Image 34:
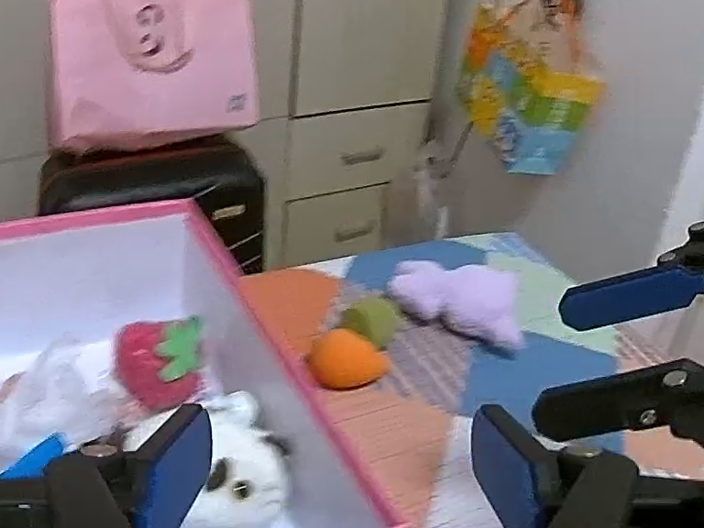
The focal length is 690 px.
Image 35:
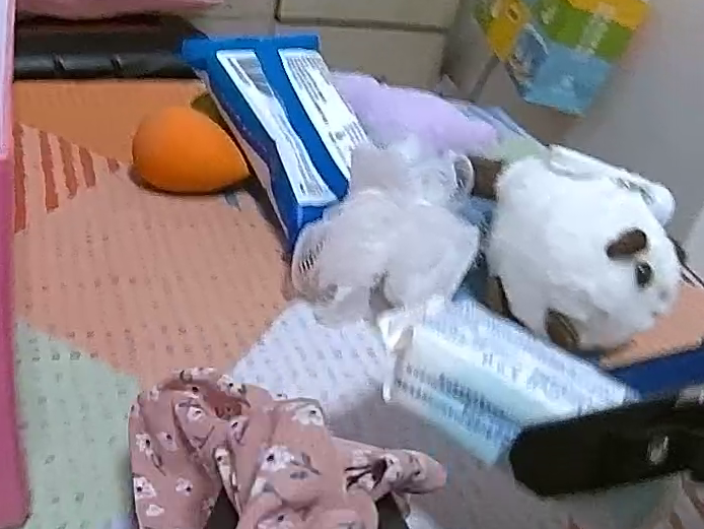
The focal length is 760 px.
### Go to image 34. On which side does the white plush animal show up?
Left.

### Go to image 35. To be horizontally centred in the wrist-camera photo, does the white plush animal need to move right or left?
Left.

